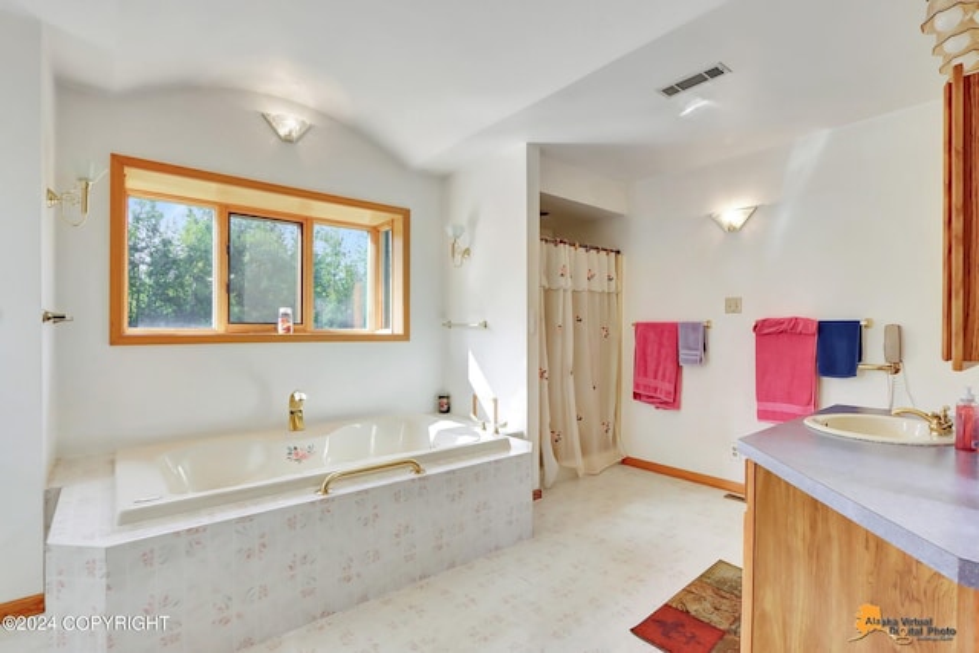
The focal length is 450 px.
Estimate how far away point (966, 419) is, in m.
1.22
